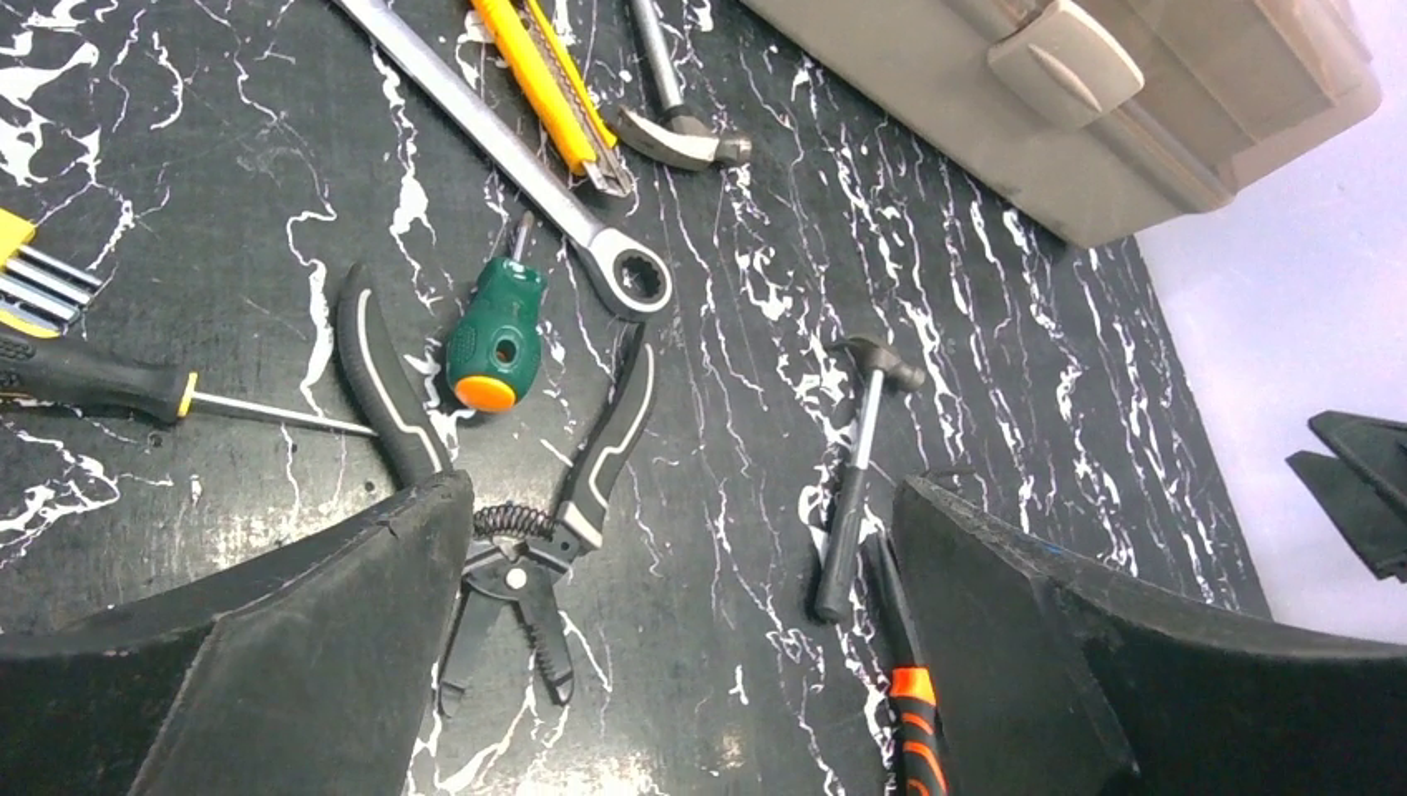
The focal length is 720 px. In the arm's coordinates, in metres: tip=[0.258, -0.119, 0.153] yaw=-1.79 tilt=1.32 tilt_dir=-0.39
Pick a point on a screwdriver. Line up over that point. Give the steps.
Screwdriver: pixel (55, 368)
Where the gripper would land: (462, 578)
Offset right in the image ≈ -0.126 m
Offset up in the image ≈ 0.044 m
Image right, in the arm's axes = (cos(yaw), sin(yaw)) = (cos(-1.79), sin(-1.79)) = (-0.217, -0.976)
Image up, in the arm's axes = (-sin(yaw), cos(yaw)) = (0.976, -0.217)
Move = offset right · image right + offset up · image up = -0.126 · (-0.217, -0.976) + 0.044 · (0.976, -0.217) = (0.070, 0.113) m
Goal = tip + move = (0.258, -0.119) + (0.070, 0.113) = (0.328, -0.006) m
Distance to move = √(0.070² + 0.113²) = 0.133 m
Lined up already (within 0.02 m)? 0.133 ≥ 0.02, so no
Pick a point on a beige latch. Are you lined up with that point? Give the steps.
Beige latch: pixel (1067, 67)
Where the gripper would land: (462, 578)
Offset right in the image ≈ 0.292 m
Offset up in the image ≈ 0.318 m
Image right, in the arm's axes = (cos(yaw), sin(yaw)) = (cos(-1.79), sin(-1.79)) = (-0.217, -0.976)
Image up, in the arm's axes = (-sin(yaw), cos(yaw)) = (0.976, -0.217)
Move = offset right · image right + offset up · image up = 0.292 · (-0.217, -0.976) + 0.318 · (0.976, -0.217) = (0.247, -0.354) m
Goal = tip + move = (0.258, -0.119) + (0.247, -0.354) = (0.505, -0.473) m
Distance to move = √(0.247² + (-0.354)²) = 0.432 m
Lined up (within 0.02 m)? 0.432 ≥ 0.02, so no
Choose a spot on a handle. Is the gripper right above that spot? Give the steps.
Handle: pixel (384, 390)
Where the gripper would land: (462, 578)
Offset right in the image ≈ -0.041 m
Offset up in the image ≈ 0.059 m
Image right, in the arm's axes = (cos(yaw), sin(yaw)) = (cos(-1.79), sin(-1.79)) = (-0.217, -0.976)
Image up, in the arm's axes = (-sin(yaw), cos(yaw)) = (0.976, -0.217)
Move = offset right · image right + offset up · image up = -0.041 · (-0.217, -0.976) + 0.059 · (0.976, -0.217) = (0.066, 0.027) m
Goal = tip + move = (0.258, -0.119) + (0.066, 0.027) = (0.324, -0.092) m
Distance to move = √(0.066² + 0.027²) = 0.071 m
Lined up (within 0.02 m)? 0.071 ≥ 0.02, so no
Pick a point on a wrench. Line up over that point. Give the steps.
Wrench: pixel (628, 272)
Where the gripper would land: (462, 578)
Offset right in the image ≈ 0.059 m
Offset up in the image ≈ 0.148 m
Image right, in the arm's axes = (cos(yaw), sin(yaw)) = (cos(-1.79), sin(-1.79)) = (-0.217, -0.976)
Image up, in the arm's axes = (-sin(yaw), cos(yaw)) = (0.976, -0.217)
Move = offset right · image right + offset up · image up = 0.059 · (-0.217, -0.976) + 0.148 · (0.976, -0.217) = (0.132, -0.090) m
Goal = tip + move = (0.258, -0.119) + (0.132, -0.090) = (0.390, -0.209) m
Distance to move = √(0.132² + (-0.090)²) = 0.160 m
Lined up already (within 0.02 m)? 0.160 ≥ 0.02, so no
